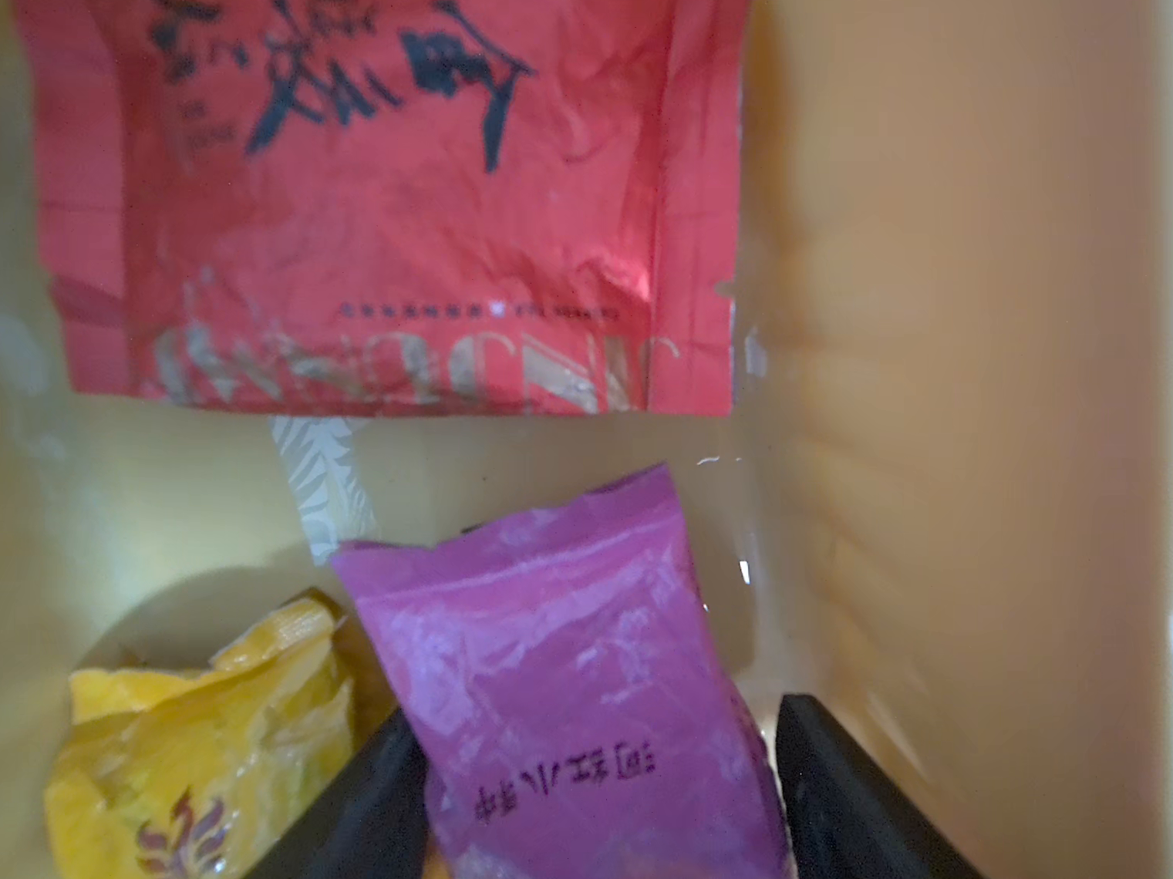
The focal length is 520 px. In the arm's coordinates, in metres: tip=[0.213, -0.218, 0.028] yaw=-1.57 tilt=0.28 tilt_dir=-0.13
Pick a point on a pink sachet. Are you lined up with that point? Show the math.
Pink sachet: at (600, 778)
Where the gripper would land: (605, 718)
Gap right in the picture ~ -0.001 m
Gap up in the picture ~ 0.006 m, ignoring height (the point only appears below the landing spot because of the viewpoint)
Picture right, in the arm's axes = (cos(yaw), sin(yaw)) = (cos(-1.57), sin(-1.57)) = (0.001, -1.000)
Picture up, in the arm's axes = (-sin(yaw), cos(yaw)) = (1.000, 0.001)
Move = gap right * picture right + gap up * picture up = -0.001 * (0.001, -1.000) + 0.006 * (1.000, 0.001) = (0.006, 0.001) m
Goal = tip + move = (0.213, -0.218) + (0.006, 0.001) = (0.219, -0.217) m
Length of the move = sqrt(0.006**2 + 0.001**2) = 0.006 m
Lined up (within 0.02 m)? 0.006 < 0.02, so yes
